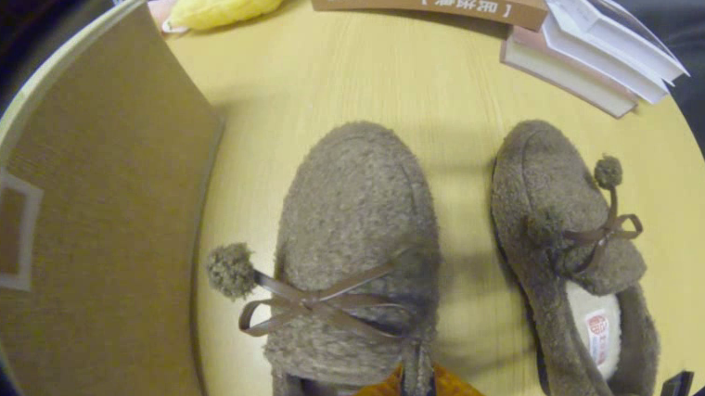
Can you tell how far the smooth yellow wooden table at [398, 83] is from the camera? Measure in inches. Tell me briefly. Around 10.1in.
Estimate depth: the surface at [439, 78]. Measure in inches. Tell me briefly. Roughly 10.2in from the viewpoint.
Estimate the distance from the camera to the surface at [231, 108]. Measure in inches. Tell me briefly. 9.8in.
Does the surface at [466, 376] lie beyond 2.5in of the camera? yes
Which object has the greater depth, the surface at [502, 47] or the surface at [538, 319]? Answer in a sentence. The surface at [502, 47] is deeper.
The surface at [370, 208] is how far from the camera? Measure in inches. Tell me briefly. Depth: 5.6in.
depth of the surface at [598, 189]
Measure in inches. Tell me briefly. Looks like 5.5in.
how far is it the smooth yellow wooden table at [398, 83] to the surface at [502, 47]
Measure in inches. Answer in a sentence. I get 6.0in.
